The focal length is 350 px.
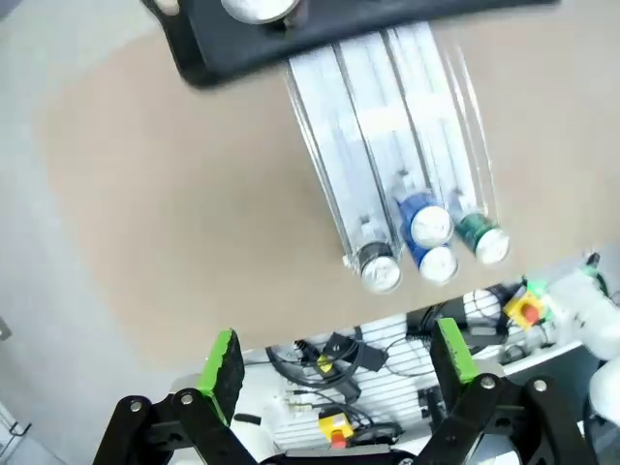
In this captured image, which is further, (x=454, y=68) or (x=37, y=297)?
(x=37, y=297)

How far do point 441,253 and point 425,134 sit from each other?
19.0 centimetres

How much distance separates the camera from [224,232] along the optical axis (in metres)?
0.56

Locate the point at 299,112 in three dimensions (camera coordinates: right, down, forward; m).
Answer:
(-0.014, -0.180, 0.490)

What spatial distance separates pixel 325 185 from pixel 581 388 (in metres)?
1.01

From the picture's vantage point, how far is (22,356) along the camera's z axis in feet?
5.97

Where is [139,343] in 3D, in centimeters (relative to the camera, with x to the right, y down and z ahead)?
(-36.4, 22.8, 66.6)

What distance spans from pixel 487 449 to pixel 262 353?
73.2 centimetres

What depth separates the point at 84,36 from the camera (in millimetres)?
670

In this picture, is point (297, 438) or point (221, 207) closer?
point (221, 207)

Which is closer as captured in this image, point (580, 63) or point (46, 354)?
point (580, 63)

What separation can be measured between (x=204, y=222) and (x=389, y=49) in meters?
0.39

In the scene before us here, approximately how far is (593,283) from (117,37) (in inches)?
50.18

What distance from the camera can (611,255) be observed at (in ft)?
3.08

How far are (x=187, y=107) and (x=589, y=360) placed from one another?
46.07 inches

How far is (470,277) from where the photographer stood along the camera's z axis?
22.46 inches

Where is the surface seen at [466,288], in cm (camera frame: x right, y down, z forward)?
(27.9, 9.1, 57.8)

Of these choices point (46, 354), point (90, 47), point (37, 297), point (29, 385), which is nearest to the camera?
point (90, 47)

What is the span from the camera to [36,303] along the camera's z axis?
5.306 ft

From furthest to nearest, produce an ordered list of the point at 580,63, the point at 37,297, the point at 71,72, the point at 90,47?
1. the point at 37,297
2. the point at 71,72
3. the point at 90,47
4. the point at 580,63

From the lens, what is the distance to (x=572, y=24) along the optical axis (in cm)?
39.9

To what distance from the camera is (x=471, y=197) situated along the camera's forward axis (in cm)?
51.4

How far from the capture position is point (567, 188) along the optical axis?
50.3 centimetres
